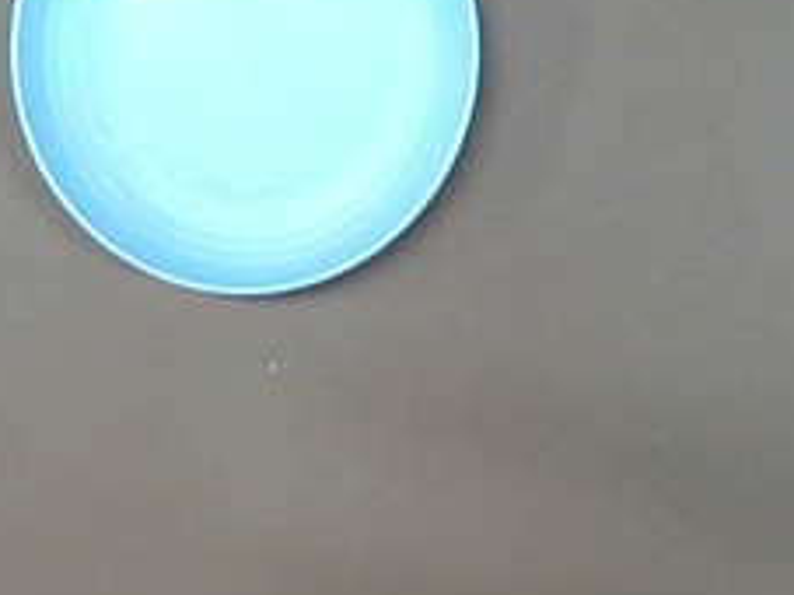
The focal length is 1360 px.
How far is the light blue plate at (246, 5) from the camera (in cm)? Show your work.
Real span ≈ 19.8 cm
Opposite edges: (12, 50), (477, 50)
Apparent span = 477 − 12 = 465 px
Distance = focal length × real span / apparent span = 1360 × 19.8 / 465 = 57.9 cm
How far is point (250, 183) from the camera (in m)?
0.599
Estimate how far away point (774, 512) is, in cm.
62.7
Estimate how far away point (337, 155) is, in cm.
59.2
